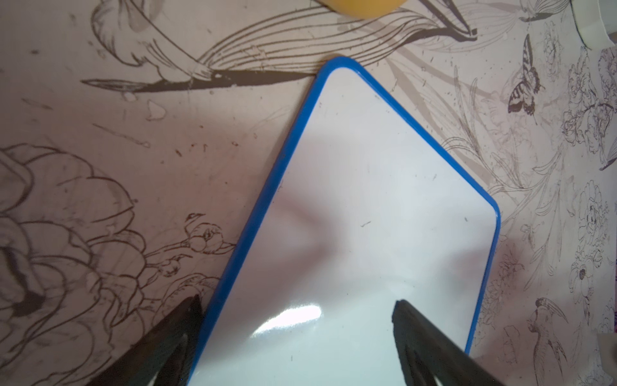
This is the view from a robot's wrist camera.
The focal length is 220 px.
the blue-rimmed rectangular whiteboard @ (367, 200) left/right of gripper = Right
fingertip plane to the blue-rimmed rectangular whiteboard @ (367, 200) = 5.5 cm
Image vertical correction to aim the jaws at the blue-rimmed rectangular whiteboard @ (367, 200) = Up
